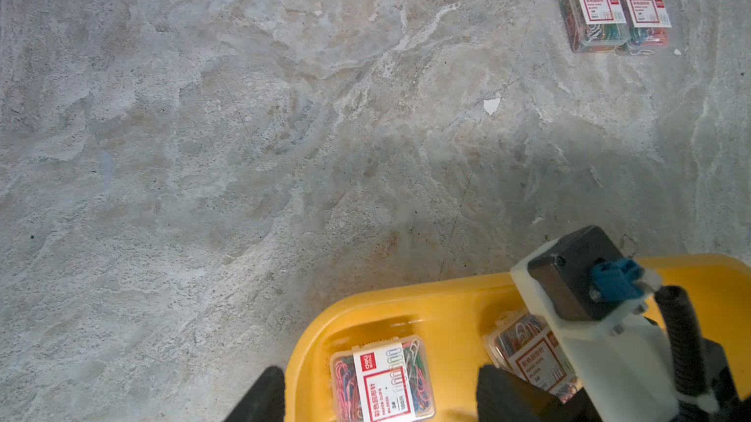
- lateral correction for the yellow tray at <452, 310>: Right.
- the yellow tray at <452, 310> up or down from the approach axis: Down.
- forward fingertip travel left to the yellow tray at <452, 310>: 5.3 in.
